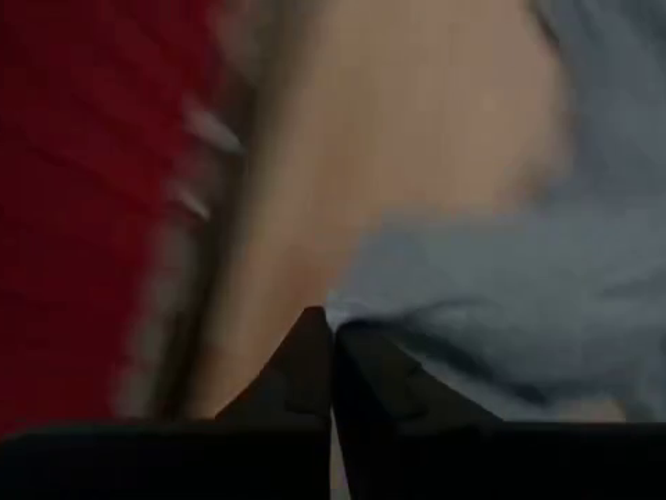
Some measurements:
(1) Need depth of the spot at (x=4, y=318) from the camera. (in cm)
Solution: Somewhere near 17.8cm.
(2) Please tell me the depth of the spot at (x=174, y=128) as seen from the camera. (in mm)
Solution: 280mm.
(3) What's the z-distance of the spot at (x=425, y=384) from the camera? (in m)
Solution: The depth is 0.070m.
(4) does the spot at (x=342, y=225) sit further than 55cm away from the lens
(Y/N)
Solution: N
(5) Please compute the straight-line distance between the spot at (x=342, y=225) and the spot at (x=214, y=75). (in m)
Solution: It comes to 0.140m.
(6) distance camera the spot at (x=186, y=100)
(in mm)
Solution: I'd say 287mm.
